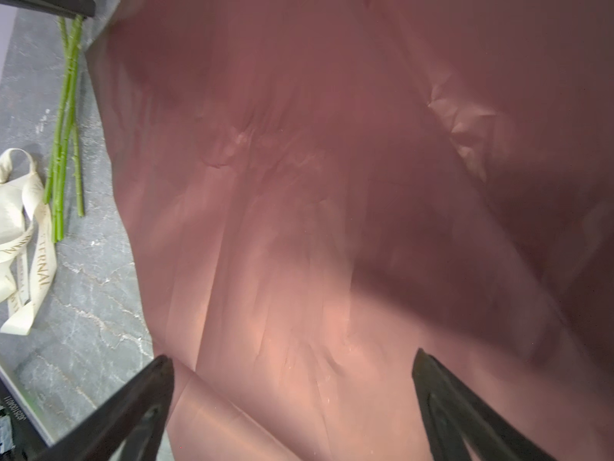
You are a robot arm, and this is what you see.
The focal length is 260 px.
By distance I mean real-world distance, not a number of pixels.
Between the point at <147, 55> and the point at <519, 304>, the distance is thirty-four centimetres.
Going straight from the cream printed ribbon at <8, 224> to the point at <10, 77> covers twenty-two centimetres.
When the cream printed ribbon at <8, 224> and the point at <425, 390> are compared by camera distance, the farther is the cream printed ribbon at <8, 224>.
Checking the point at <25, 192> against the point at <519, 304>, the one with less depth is the point at <519, 304>.
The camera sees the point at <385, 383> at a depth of fifteen centimetres.
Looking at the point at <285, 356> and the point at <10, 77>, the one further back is the point at <10, 77>.
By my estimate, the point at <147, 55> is twenty-four centimetres from the camera.
